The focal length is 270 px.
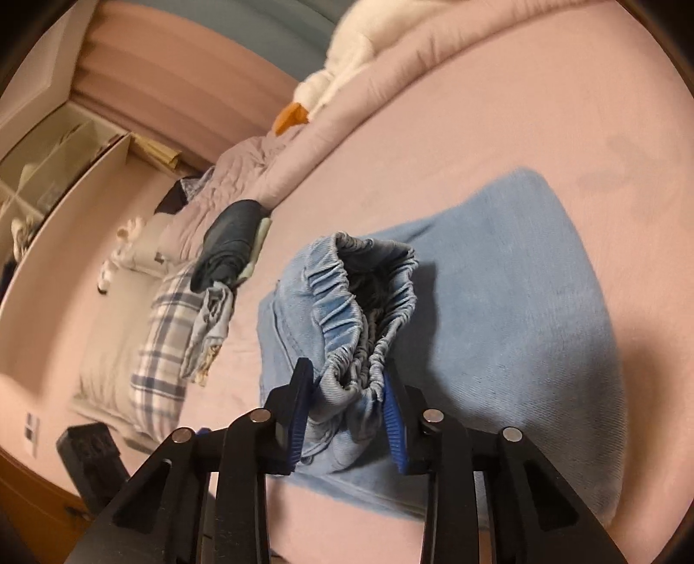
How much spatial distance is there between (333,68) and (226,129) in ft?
3.04

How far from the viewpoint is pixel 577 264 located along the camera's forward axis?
3.63 inches

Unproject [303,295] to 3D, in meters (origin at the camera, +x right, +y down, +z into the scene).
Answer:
(-0.021, -0.001, 0.131)

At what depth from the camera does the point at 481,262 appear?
0.14m

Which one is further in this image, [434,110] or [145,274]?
[145,274]

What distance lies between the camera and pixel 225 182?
3.283 feet

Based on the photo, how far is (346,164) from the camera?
0.41 m

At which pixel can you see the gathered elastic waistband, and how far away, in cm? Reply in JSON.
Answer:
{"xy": [369, 304], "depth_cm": 14.6}

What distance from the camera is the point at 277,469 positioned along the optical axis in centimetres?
6.4

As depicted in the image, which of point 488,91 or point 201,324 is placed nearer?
point 488,91

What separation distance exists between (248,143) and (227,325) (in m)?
1.05

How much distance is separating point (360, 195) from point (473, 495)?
0.32 m

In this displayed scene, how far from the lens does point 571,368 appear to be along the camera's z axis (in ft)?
0.26

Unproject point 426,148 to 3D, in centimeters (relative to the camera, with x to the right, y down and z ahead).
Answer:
(8.4, -15.8, 24.5)

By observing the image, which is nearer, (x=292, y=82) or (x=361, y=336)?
(x=361, y=336)

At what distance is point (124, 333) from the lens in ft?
2.68

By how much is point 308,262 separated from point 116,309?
4.018 ft

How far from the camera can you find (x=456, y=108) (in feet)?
0.76
